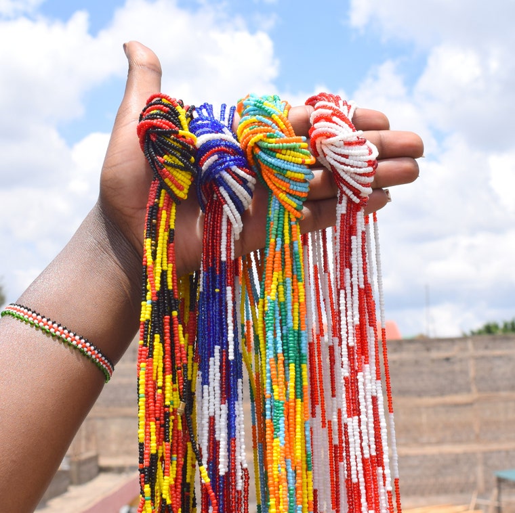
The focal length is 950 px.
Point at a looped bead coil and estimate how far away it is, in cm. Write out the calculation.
Position in the image: (221, 164)
Edge pixels: (204, 103), (238, 237)
Apparent size = sqrt((238 - 204)**2 + (237 - 103)**2) = 138 px
Real size ~ 7.3 cm
Depth = focal length * real size / apparent size = 950 * 7.3 / 138 = 50.3 cm
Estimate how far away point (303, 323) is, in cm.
49.9
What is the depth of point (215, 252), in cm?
50.9
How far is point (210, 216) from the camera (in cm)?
50.9
